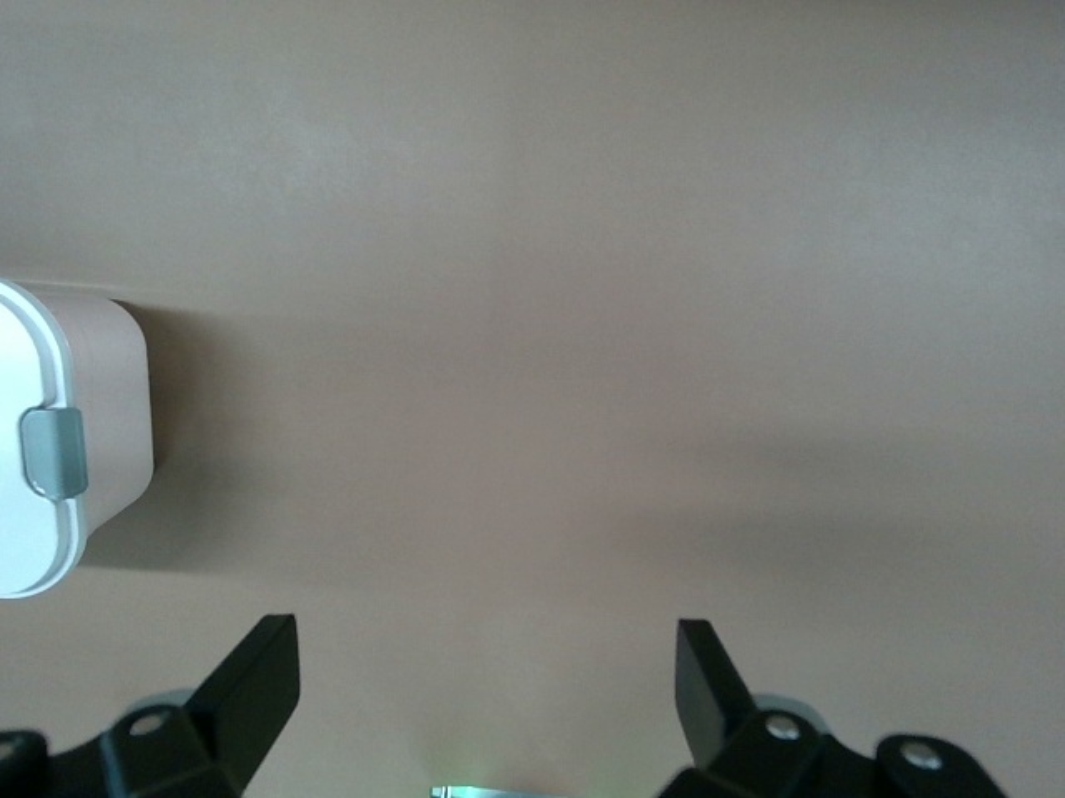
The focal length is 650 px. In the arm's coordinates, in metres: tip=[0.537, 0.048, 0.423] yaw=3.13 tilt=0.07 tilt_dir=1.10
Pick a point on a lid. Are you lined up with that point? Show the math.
Lid: at (42, 436)
Going straight down, the gripper lands at: (534, 382)
Error right in the picture ≈ -0.334 m
Error up in the picture ≈ -0.010 m
Picture right, in the arm's axes = (cos(yaw), sin(yaw)) = (cos(3.13), sin(3.13)) = (-1.000, 0.012)
Picture up, in the arm's axes = (-sin(yaw), cos(yaw)) = (-0.012, -1.000)
Move = error right × picture right + error up × picture up = -0.334 × (-1.000, 0.012) + (-0.010) × (-0.012, -1.000) = (0.334, 0.006) m
New position = tip + move = (0.537, 0.048) + (0.334, 0.006) = (0.871, 0.054) m
Length of the move = √(0.334² + 0.006²) = 0.334 m
Lined up (within 0.02 m)? 0.334 ≥ 0.02, so no
